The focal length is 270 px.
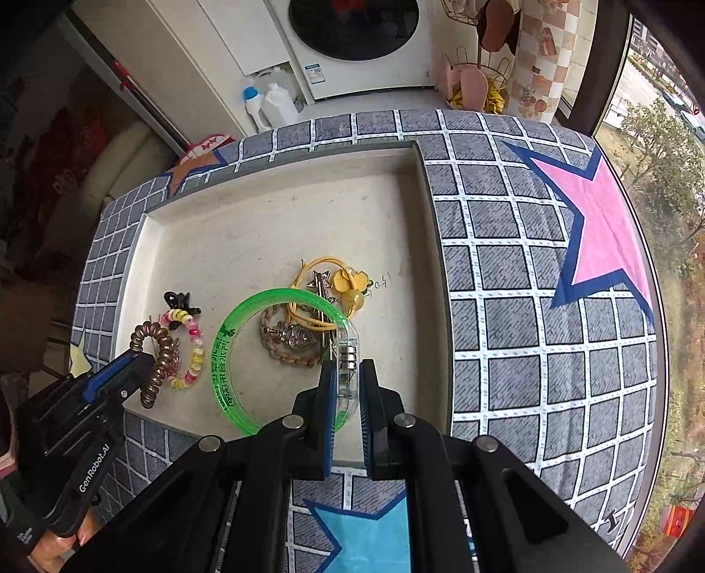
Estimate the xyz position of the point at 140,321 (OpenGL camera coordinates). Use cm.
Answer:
(-21.9, -2.2, -23.0)

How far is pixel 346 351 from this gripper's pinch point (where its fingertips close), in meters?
0.01

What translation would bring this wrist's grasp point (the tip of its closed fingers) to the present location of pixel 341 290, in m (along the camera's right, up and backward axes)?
(-0.004, 0.044, -0.047)

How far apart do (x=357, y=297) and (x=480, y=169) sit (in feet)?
0.51

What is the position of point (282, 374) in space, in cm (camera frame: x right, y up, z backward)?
(-4.3, -5.1, -17.8)

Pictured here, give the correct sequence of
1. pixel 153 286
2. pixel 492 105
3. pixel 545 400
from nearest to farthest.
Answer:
pixel 545 400 → pixel 153 286 → pixel 492 105

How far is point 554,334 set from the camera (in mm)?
143

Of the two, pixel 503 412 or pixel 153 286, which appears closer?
pixel 503 412

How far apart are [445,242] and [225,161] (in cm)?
25.5

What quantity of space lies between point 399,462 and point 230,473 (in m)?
0.05

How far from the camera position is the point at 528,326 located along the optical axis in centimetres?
14.9

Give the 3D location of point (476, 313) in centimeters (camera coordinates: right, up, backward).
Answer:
(8.6, -0.8, -16.3)

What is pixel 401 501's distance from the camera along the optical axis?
140mm

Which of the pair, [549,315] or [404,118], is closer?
[549,315]

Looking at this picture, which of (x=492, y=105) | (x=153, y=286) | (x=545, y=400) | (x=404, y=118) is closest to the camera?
(x=545, y=400)

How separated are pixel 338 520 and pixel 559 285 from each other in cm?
22.9

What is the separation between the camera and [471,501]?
53 mm

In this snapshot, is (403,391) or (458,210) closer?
(403,391)

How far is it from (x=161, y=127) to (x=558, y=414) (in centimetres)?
141.9

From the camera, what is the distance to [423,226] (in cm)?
18.2

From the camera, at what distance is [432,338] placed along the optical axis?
0.531 ft

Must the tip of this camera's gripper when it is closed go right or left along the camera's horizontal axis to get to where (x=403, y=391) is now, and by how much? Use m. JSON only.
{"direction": "right", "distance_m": 0.035}

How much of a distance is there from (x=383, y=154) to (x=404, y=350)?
145 millimetres

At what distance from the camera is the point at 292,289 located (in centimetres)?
13.8

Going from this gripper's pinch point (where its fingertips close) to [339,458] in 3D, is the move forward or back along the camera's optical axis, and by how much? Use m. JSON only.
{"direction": "forward", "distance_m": 0.029}

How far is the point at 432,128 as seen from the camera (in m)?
0.21

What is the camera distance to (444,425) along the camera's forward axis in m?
0.13
